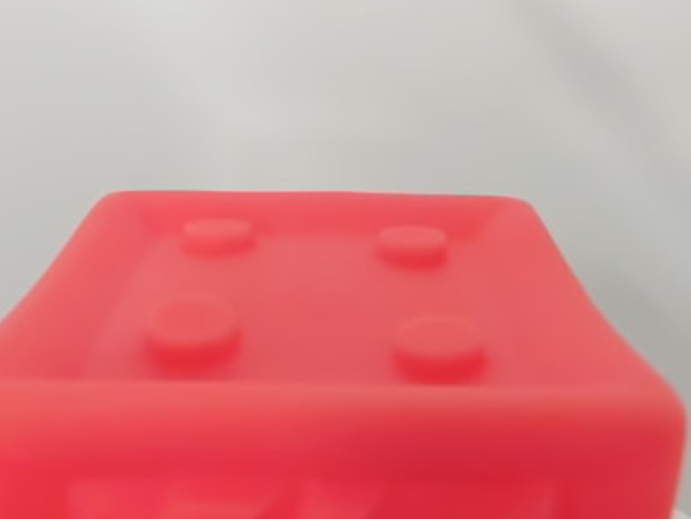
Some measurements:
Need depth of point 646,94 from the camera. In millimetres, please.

It's about 179 millimetres away.

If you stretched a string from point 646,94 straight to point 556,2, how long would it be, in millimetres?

My estimate is 27 millimetres.

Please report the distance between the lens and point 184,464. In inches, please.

Roughly 2.6 inches from the viewpoint.

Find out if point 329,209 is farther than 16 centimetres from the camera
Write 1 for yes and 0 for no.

0

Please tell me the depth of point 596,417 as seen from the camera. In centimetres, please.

Approximately 6.8 centimetres.

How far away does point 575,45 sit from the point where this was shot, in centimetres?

17.5 centimetres or so.

